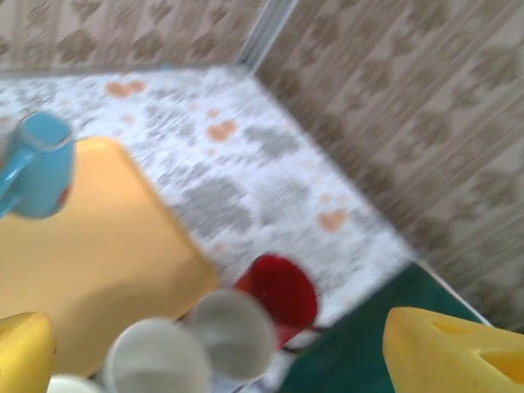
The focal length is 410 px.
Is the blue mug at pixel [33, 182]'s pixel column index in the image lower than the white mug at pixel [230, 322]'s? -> Yes.
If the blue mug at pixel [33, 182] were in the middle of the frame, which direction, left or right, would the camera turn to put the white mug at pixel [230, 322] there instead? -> Right.
